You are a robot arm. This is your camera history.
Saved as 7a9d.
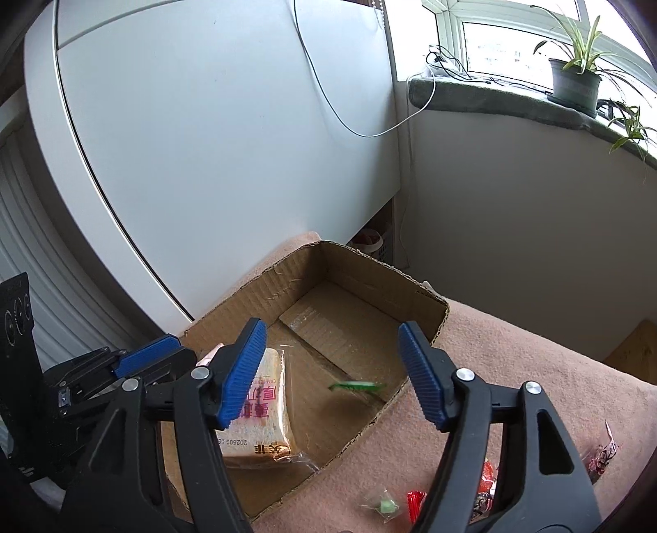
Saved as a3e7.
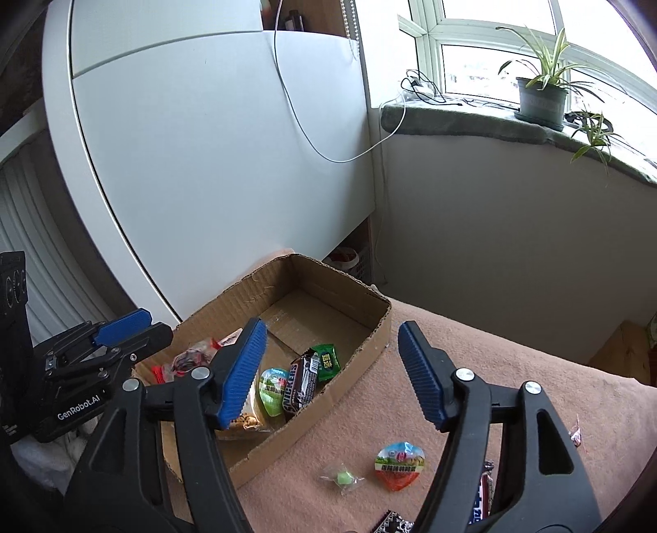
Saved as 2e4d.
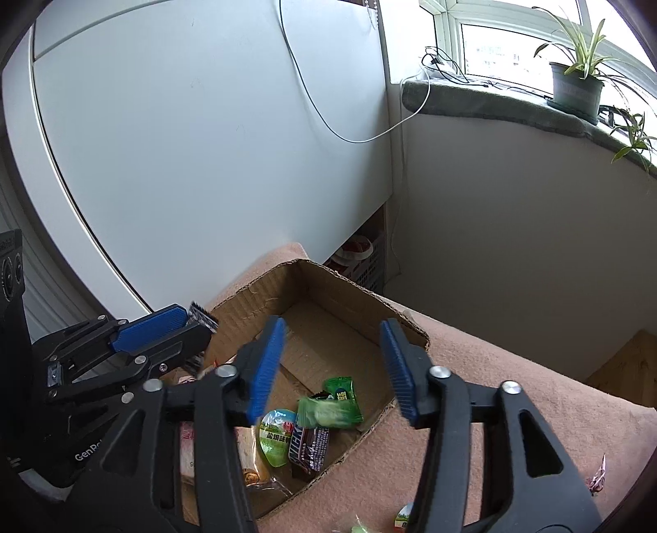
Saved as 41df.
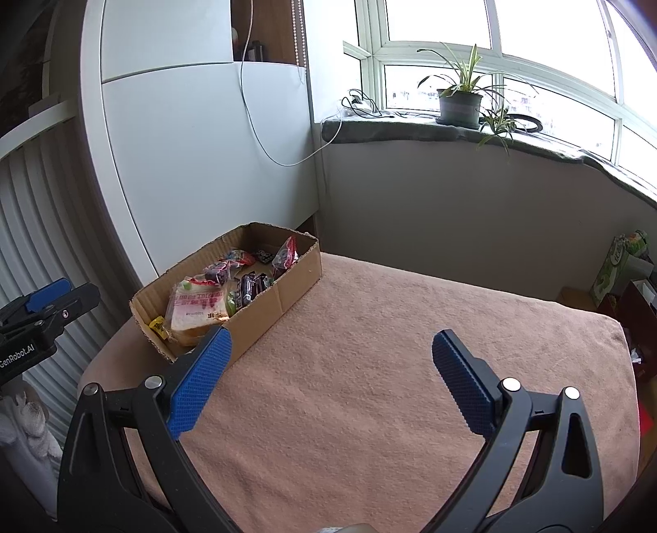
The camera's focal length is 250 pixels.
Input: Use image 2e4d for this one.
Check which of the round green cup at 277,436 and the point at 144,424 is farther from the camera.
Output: The round green cup at 277,436.
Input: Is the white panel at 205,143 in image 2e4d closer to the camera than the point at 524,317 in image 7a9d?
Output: Yes.
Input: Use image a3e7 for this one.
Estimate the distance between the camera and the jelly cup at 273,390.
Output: 216 mm.
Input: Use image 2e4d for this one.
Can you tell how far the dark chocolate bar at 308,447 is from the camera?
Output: 145 mm.
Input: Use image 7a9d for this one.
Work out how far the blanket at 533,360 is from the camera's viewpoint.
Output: 179 mm.
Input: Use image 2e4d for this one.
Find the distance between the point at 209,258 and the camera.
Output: 312 mm.
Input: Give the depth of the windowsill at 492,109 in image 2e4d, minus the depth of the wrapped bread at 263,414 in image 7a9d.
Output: 207 mm.
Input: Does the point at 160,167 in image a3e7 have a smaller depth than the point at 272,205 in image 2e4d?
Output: Yes.
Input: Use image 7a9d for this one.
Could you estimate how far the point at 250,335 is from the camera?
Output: 98 mm.
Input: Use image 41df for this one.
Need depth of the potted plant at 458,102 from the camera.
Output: 564 mm.
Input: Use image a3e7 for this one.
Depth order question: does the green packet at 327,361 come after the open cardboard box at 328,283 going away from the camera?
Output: No.
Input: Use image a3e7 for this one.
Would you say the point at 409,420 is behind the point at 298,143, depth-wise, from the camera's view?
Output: No.
